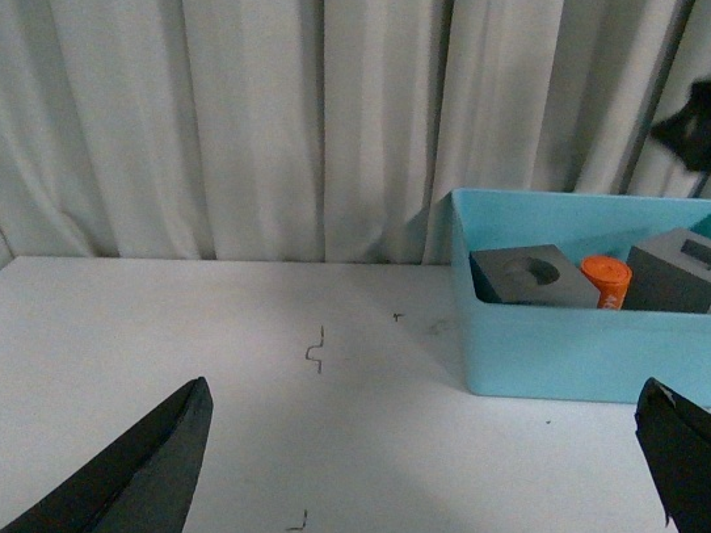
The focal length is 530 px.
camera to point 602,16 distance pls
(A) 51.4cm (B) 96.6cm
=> A
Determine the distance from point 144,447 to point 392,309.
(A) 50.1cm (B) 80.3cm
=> A
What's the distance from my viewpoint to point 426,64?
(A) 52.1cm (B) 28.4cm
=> A
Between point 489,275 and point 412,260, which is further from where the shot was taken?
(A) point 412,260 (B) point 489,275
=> A
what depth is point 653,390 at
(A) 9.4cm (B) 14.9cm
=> A
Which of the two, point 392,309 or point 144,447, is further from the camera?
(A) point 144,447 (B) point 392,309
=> B
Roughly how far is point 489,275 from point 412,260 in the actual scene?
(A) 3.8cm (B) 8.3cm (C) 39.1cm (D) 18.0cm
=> D
